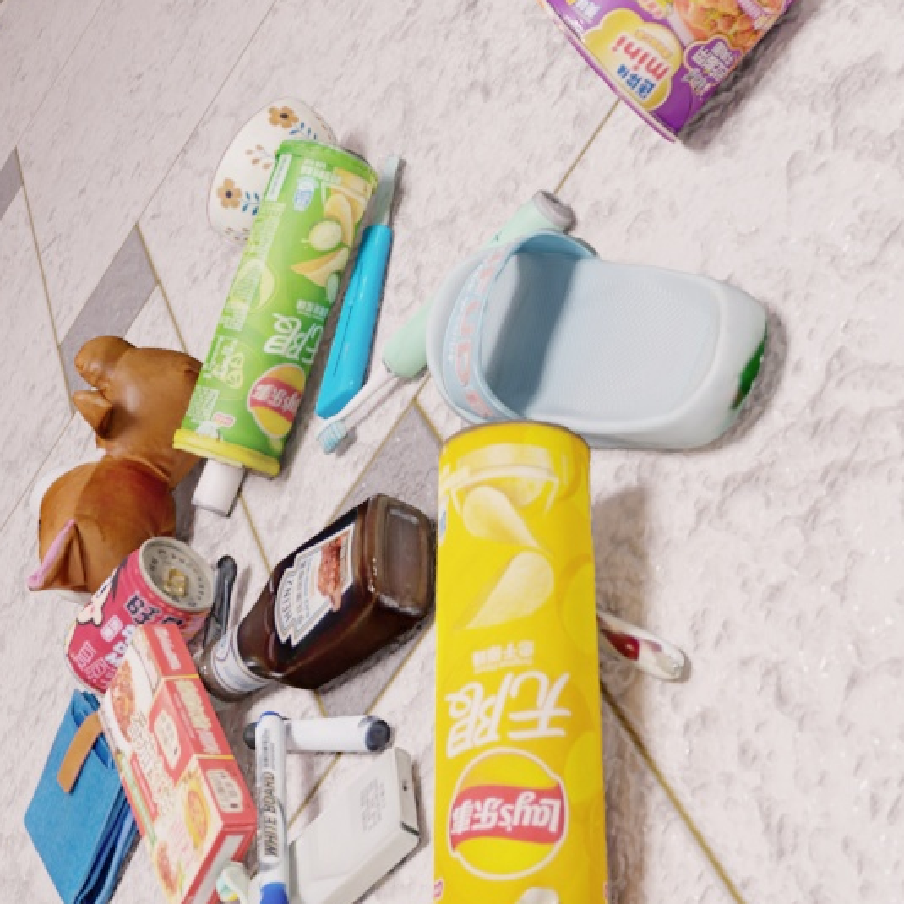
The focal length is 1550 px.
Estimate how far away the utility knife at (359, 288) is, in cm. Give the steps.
Edge pixels: (399, 160), (334, 417)
Real span across the line of sight ~ 17.3 cm
Span in pixels = sqrt((399 - 334)**2 + (417 - 160)**2) = 265 px
Distance from the camera = focal length * real span / span in pixels = 1550 * 17.3 / 265 = 101.2 cm
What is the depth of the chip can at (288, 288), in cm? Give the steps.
Edge pixels: (331, 144), (223, 462)
Real span across the line of sight ~ 22.0 cm
Span in pixels = sqrt((331 - 223)**2 + (462 - 144)**2) = 336 px
Distance from the camera = focal length * real span / span in pixels = 1550 * 22.0 / 336 = 101.5 cm
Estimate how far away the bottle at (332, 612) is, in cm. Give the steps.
Edge pixels: (209, 691), (433, 523)
Real span across the line of sight ~ 15.6 cm
Span in pixels = sqrt((433 - 209)**2 + (691 - 523)**2) = 280 px
Distance from the camera = focal length * real span / span in pixels = 1550 * 15.6 / 280 = 86.4 cm
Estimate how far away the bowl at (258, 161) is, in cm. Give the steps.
Edge pixels: (314, 110), (208, 221)
Real span across the line of sight ~ 10.9 cm
Span in pixels = sqrt((314 - 208)**2 + (221 - 110)**2) = 153 px
Distance from the camera = focal length * real span / span in pixels = 1550 * 10.9 / 153 = 110.4 cm
